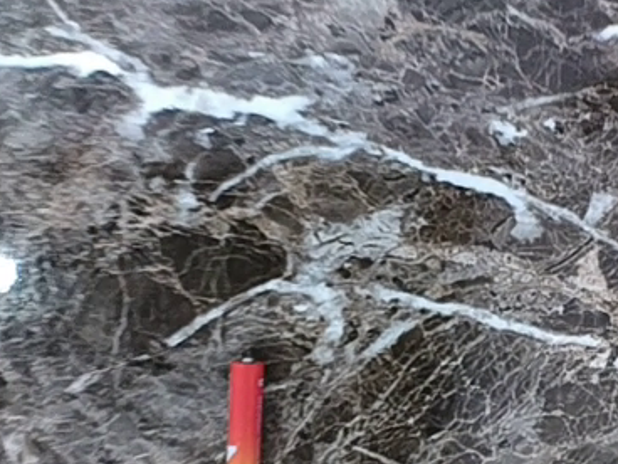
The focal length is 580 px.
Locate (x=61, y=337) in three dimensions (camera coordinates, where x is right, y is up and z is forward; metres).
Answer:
(-0.083, -0.033, 0.178)

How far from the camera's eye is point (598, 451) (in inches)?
6.81

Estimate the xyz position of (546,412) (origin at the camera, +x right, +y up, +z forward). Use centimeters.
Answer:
(8.0, -6.0, 17.5)

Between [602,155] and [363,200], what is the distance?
87mm

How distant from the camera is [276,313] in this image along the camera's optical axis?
7.03 inches

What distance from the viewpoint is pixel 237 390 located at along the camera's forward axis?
0.167 meters

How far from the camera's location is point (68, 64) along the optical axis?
18.7cm

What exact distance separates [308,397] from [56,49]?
0.149 metres

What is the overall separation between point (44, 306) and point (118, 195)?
0.045m

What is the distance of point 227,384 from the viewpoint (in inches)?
6.96

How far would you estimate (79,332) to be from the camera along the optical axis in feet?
0.586

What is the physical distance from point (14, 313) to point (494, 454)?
0.557 feet

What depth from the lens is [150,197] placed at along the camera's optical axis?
0.183 m

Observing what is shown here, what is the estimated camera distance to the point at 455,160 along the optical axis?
183 millimetres

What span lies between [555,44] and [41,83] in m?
0.182

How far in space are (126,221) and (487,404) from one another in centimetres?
13.2

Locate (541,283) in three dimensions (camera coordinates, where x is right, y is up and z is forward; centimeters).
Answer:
(7.7, -1.6, 17.9)

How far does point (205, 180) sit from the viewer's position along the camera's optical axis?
0.183m
